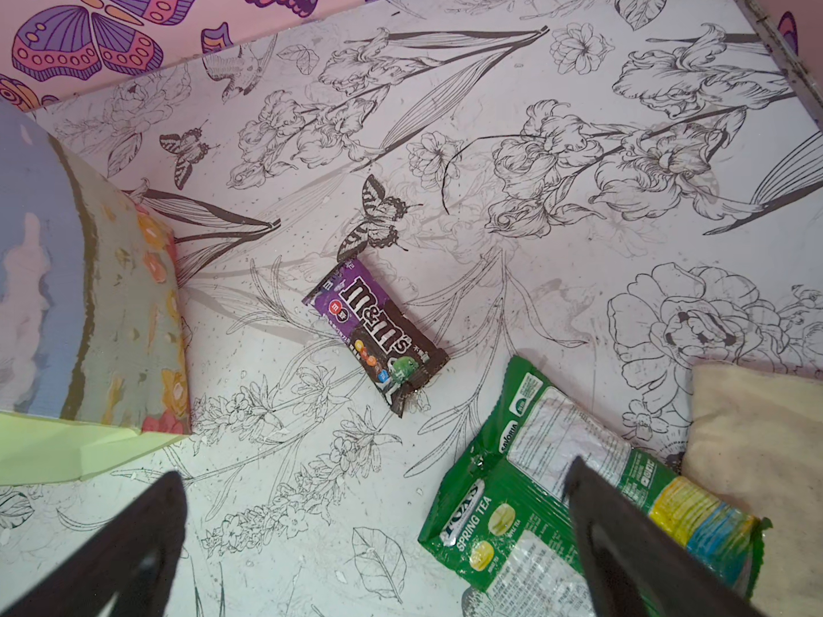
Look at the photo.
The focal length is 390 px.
Query: Which way is the crinkly green-and-yellow packet at pixel (497, 528) from the hand, and how far along each of the hand's axes?
A) left: 3 inches, up: 6 inches and forward: 3 inches
B) right: 3 inches, down: 6 inches and forward: 3 inches
C) left: 3 inches, down: 6 inches and forward: 3 inches
D) right: 3 inches, up: 6 inches and forward: 3 inches
Result: B
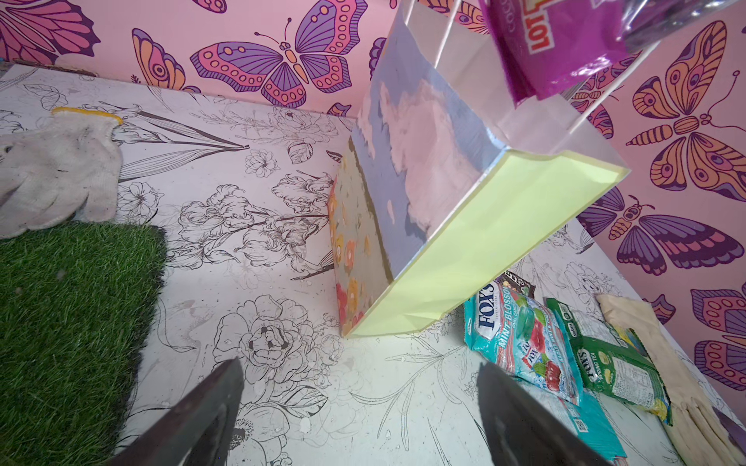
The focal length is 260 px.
Query: Which way is the bag at pixel (444, 201) from the hand, and how far along each of the hand's axes?
A) left: 2 inches, up: 1 inch and forward: 3 inches
B) right: 2 inches, down: 1 inch and forward: 3 inches
C) right: 2 inches, up: 1 inch and forward: 3 inches
D) left: 2 inches, down: 1 inch and forward: 3 inches
Result: C
